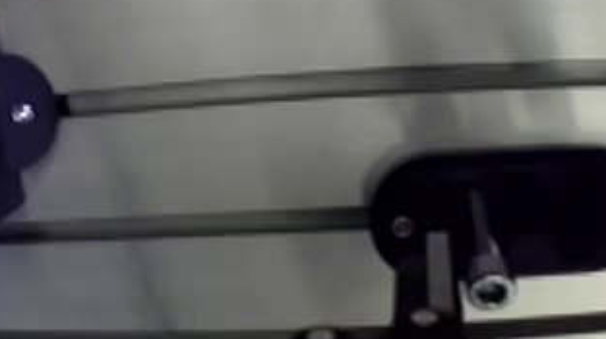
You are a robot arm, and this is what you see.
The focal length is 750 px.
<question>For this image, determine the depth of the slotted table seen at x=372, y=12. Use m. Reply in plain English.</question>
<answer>The slotted table seen at x=372, y=12 appears at a camera distance of 0.248 m.</answer>
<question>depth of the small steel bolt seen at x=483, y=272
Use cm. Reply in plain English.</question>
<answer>The small steel bolt seen at x=483, y=272 is at a depth of 21.7 cm.</answer>
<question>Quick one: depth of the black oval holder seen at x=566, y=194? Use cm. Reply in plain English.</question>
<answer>The z-distance from the camera to the black oval holder seen at x=566, y=194 is 25.1 cm.</answer>
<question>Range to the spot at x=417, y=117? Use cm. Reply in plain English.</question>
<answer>Seen from the camera, the spot at x=417, y=117 lies at a depth of 25.7 cm.</answer>
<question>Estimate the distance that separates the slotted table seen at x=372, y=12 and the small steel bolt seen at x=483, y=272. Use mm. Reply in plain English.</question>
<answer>distance from the slotted table seen at x=372, y=12 to the small steel bolt seen at x=483, y=272 is roughly 95 mm</answer>
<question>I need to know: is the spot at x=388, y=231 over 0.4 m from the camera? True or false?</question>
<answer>False</answer>
